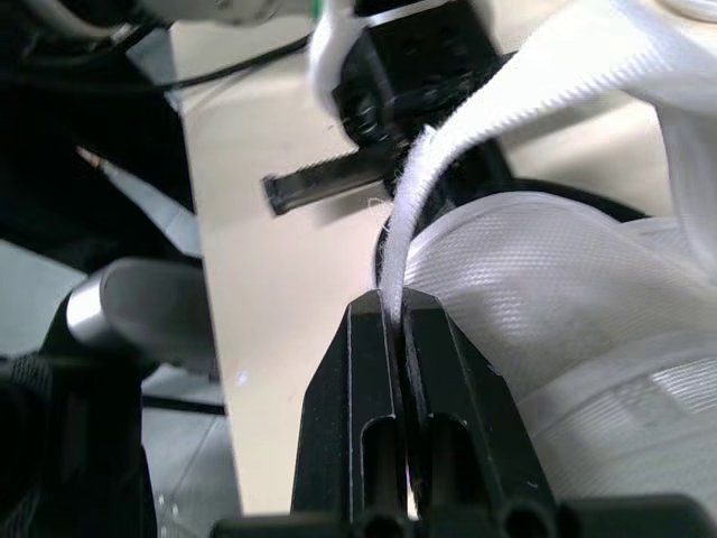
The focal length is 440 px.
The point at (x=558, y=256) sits 11.0 centimeters from the camera.
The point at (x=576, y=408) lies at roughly 8.6 centimeters from the camera.
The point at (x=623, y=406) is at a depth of 8.4 centimeters.
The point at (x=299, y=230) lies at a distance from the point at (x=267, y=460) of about 9.6 centimeters.
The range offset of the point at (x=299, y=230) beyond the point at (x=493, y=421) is 13.8 centimeters.
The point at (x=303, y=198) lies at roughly 15.6 centimeters from the camera.
